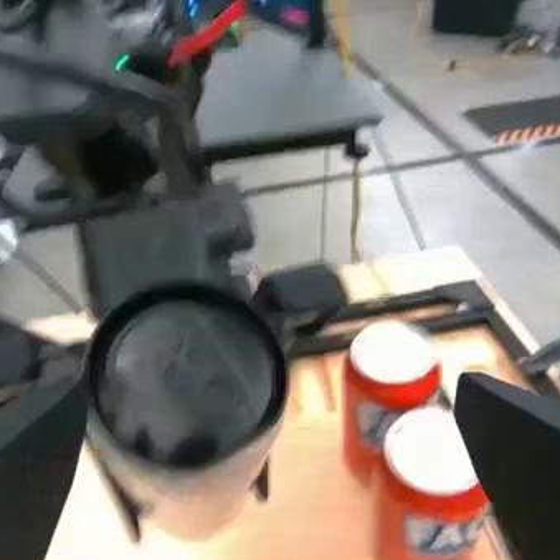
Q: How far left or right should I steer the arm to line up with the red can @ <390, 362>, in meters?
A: 0.099 meters right
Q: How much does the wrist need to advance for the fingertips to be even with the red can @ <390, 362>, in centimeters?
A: about 22.1 centimeters
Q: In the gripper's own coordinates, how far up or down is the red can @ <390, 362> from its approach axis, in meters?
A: 0.108 meters down
